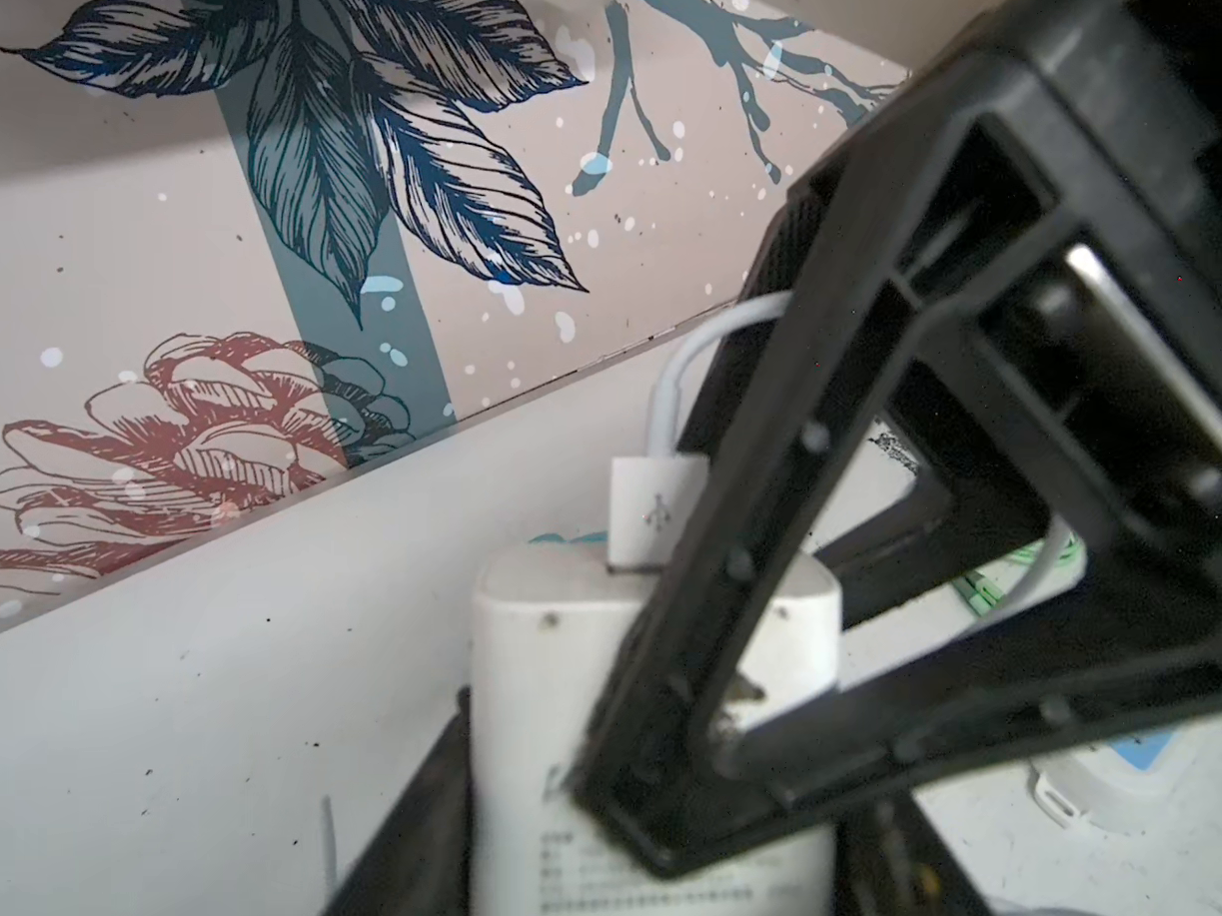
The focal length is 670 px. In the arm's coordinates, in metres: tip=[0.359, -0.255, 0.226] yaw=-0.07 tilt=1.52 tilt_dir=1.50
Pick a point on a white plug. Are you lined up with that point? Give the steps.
White plug: pixel (651, 509)
Spot straight below the gripper: (650, 740)
Error right in the picture ≈ 0.001 m
Error up in the picture ≈ 0.008 m
Picture right, in the arm's axes = (cos(yaw), sin(yaw)) = (cos(-0.07), sin(-0.07)) = (0.998, -0.070)
Picture up, in the arm's axes = (-sin(yaw), cos(yaw)) = (0.070, 0.998)
Move = error right · picture right + error up · picture up = 0.001 · (0.998, -0.070) + 0.008 · (0.070, 0.998) = (0.002, 0.008) m
New position = tip + move = (0.359, -0.255) + (0.002, 0.008) = (0.361, -0.247) m
Distance to move = √(0.002² + 0.008²) = 0.008 m
Lined up (within 0.02 m)? 0.008 < 0.02, so yes
